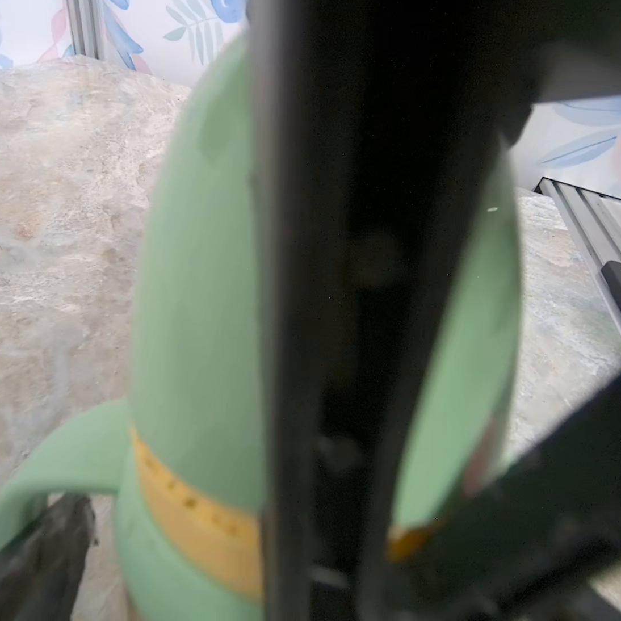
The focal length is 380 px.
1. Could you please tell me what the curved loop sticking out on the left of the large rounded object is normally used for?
Holding or lifting it
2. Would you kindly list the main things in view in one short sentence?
In view are a large green rounded object with a yellow band, dark gripper parts, a mottled surface, metal rails and white panels with a leaf pattern.
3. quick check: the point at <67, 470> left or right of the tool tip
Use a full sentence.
Measured against the claw, the point at <67, 470> lies left.
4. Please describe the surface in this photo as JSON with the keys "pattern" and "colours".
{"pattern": "mottled, stone-like", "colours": ["beige", "grey"]}
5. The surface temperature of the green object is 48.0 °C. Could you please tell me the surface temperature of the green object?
48.0 °C
